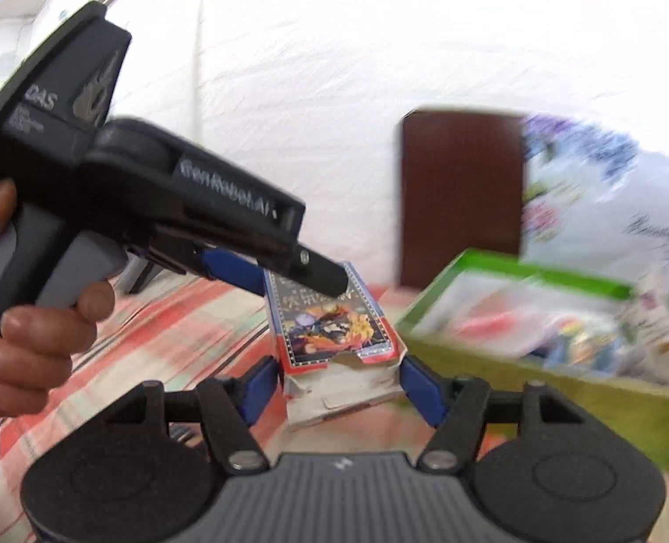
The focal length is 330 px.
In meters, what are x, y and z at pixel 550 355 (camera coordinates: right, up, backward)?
(0.168, -0.063, -0.211)

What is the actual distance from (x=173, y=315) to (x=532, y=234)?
1.496 feet

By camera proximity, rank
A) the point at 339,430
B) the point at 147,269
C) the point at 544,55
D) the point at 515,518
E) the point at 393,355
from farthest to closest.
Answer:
the point at 147,269 → the point at 544,55 → the point at 339,430 → the point at 393,355 → the point at 515,518

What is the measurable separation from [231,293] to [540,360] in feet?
1.223

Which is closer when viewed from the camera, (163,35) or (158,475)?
(158,475)

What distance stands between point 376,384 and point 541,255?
35.0cm

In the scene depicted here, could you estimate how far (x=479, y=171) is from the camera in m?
0.370

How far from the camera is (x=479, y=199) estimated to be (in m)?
0.379

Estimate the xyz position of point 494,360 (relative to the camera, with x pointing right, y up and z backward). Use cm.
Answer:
(9.6, -5.3, -17.7)

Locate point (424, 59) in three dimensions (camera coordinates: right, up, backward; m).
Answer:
(0.118, 0.287, -0.366)

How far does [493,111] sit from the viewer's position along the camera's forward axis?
0.345 m

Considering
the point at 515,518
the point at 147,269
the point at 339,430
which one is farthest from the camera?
the point at 147,269

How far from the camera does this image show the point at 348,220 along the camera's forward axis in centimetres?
48.1

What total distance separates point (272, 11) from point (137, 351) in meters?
0.536

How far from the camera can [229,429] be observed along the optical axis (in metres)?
0.065

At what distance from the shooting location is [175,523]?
0.035 meters

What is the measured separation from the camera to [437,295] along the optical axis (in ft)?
0.954

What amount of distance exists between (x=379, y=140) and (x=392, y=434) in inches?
14.50

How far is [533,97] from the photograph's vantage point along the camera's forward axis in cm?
32.5

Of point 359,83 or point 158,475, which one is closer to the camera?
point 158,475

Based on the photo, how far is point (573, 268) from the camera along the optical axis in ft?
1.135

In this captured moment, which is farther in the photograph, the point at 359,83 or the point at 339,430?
the point at 359,83

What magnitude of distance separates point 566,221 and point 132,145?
43.4 cm
